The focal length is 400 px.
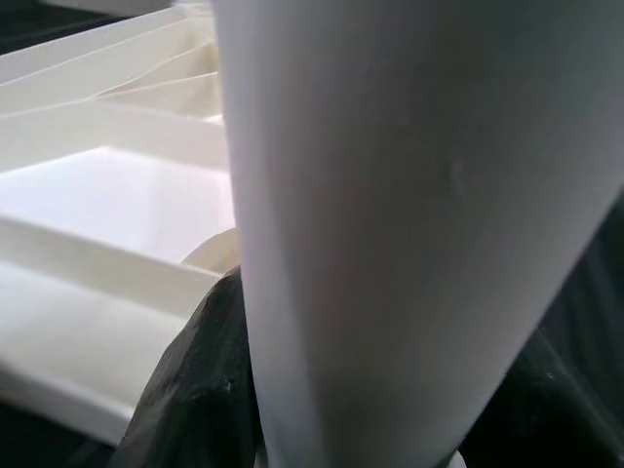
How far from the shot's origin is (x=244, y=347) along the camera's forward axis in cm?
6.1

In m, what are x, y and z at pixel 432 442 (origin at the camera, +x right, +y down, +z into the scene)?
(0.018, 0.032, 0.057)

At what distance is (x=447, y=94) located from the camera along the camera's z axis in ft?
0.140

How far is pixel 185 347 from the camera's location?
6.1 cm

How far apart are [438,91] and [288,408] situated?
1.88 inches

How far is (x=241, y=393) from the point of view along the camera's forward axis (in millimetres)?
58

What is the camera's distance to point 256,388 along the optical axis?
0.202ft

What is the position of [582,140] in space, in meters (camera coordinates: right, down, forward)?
(0.031, -0.010, 0.045)

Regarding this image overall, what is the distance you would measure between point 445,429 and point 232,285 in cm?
4.1

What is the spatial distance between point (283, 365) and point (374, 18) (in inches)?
1.80

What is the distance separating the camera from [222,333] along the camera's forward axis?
6.2cm

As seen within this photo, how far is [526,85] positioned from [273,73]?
0.094ft

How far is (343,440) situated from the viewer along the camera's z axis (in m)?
0.056

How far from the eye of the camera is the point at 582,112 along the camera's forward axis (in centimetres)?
4.4

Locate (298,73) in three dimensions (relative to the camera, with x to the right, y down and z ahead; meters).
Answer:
(-0.001, -0.018, 0.047)

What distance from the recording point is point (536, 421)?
0.185ft
